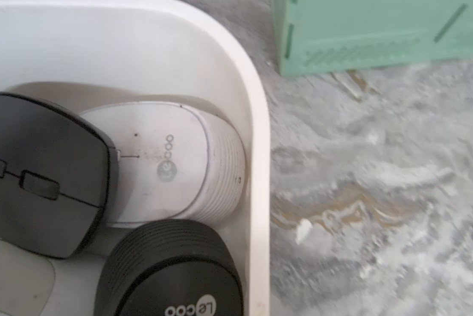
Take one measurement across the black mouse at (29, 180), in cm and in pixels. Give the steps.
Real size: about 5.8 cm
Edges: (2, 239), (62, 110)
Size in the image = sqrt((62 - 2)^2 + (239 - 110)^2) = 142 px
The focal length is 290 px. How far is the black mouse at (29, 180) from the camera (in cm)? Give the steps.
Depth = focal length * real size / size in the image = 290 * 5.8 / 142 = 11.8 cm
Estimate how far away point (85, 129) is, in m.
0.110
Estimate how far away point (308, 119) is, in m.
0.163
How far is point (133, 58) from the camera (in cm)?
12.6
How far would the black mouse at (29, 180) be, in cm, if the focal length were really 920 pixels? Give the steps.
Depth = focal length * real size / size in the image = 920 * 5.8 / 142 = 37.6 cm
